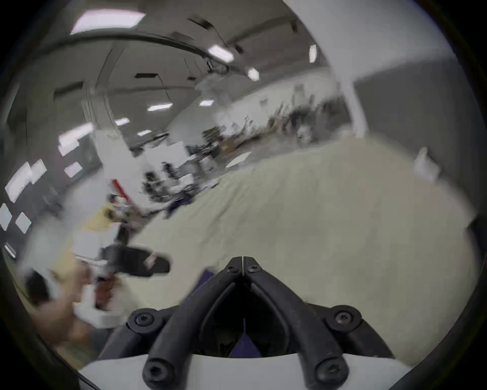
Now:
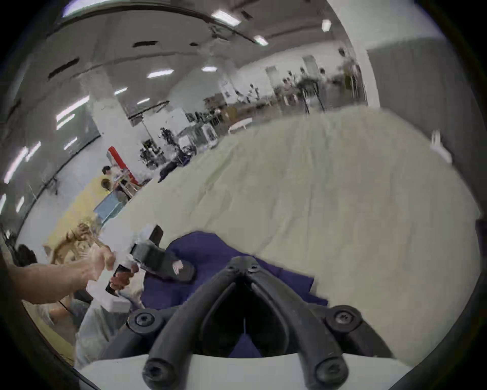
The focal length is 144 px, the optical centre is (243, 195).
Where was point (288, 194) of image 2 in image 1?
[283, 235]
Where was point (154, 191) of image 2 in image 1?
[160, 228]
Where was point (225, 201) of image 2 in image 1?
[229, 243]
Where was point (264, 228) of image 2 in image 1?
[264, 266]
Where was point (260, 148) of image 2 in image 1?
[258, 189]
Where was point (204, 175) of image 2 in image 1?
[208, 216]
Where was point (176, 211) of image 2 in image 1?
[184, 250]
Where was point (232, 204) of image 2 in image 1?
[235, 245]
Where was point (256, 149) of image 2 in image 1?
[255, 190]
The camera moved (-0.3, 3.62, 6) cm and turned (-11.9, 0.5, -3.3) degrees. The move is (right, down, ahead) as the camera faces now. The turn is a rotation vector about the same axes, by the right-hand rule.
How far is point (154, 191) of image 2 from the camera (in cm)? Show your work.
In image 1: (160, 228)
Lens distortion: too large to triangulate
Estimated depth ≈ 83.7 cm
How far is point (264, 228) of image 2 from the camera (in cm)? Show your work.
In image 1: (264, 266)
Lens distortion: too large to triangulate
Estimated depth ≈ 27.2 cm
